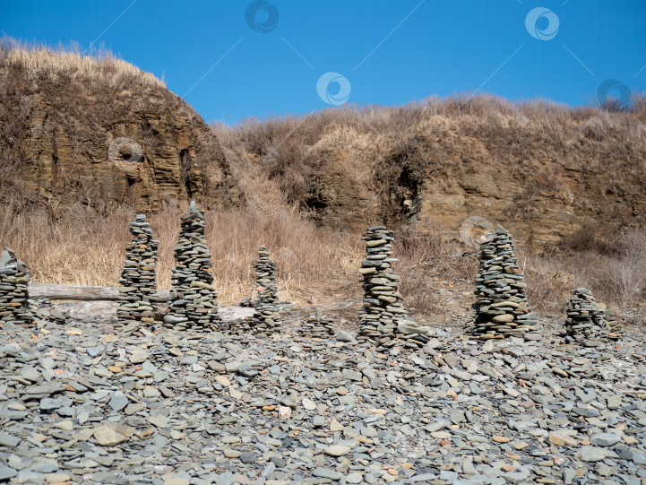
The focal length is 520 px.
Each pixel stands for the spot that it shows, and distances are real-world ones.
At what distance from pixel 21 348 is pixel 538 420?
6.57 meters

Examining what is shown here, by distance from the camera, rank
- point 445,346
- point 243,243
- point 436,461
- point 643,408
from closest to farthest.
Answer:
point 436,461, point 643,408, point 445,346, point 243,243

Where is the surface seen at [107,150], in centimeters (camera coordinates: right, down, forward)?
(-711, -304, 1722)

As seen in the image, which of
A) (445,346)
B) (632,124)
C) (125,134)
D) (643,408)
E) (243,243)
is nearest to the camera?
(643,408)

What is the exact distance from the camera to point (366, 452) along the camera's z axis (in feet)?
18.0

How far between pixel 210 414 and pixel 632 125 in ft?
76.1

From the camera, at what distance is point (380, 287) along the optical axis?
8404mm

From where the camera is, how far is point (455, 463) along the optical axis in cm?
531

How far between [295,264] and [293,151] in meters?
10.1

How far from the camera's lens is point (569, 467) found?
5.31 metres

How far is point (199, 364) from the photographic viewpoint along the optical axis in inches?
278

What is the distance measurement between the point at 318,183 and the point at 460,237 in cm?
669

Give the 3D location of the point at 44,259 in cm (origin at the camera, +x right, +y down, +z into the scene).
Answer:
(-662, 40, 1241)

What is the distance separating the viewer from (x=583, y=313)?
9458mm

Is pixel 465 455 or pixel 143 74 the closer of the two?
pixel 465 455

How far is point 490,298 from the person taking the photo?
28.8 ft

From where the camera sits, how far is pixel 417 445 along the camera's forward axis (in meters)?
5.71

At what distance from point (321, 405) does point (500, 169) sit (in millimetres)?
16294

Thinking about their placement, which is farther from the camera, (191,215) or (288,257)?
(288,257)

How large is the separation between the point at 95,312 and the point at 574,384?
808 cm

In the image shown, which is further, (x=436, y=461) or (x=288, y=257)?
(x=288, y=257)

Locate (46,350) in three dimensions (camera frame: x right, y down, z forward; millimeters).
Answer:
(-3631, 1422, 6857)

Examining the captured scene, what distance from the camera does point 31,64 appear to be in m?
17.7
